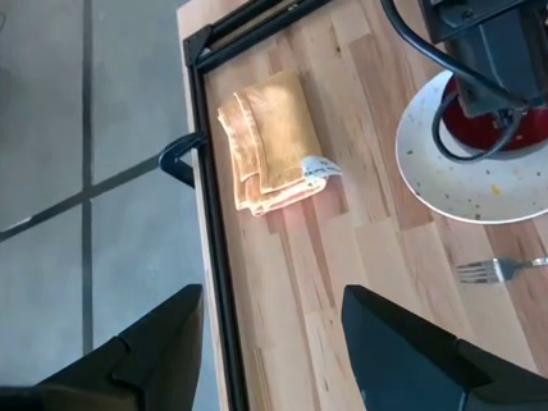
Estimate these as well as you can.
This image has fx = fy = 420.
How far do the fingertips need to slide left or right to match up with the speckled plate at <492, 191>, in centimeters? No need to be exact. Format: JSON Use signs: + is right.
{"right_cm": 26}

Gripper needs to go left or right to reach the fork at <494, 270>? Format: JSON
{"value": "right"}

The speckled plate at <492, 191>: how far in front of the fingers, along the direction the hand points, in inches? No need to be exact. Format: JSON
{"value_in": 13}

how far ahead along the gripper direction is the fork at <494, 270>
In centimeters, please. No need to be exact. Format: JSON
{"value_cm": 29}

